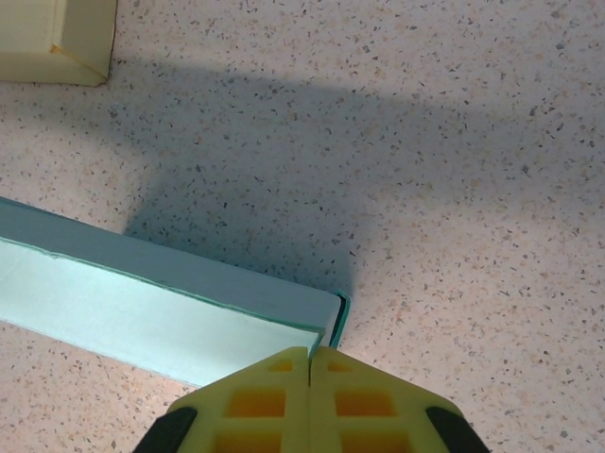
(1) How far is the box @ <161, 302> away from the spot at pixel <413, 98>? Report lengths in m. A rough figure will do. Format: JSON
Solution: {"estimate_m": 0.17}
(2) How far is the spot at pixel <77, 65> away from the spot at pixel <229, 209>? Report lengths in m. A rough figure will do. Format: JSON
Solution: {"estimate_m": 0.12}
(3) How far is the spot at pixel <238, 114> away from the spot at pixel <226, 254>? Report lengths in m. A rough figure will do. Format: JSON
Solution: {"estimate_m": 0.09}
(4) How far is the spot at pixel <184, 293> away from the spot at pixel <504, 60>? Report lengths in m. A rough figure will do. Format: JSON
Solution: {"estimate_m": 0.20}
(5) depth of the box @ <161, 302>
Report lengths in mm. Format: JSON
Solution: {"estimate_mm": 120}
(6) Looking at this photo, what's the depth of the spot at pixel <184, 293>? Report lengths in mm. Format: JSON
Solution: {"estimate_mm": 117}
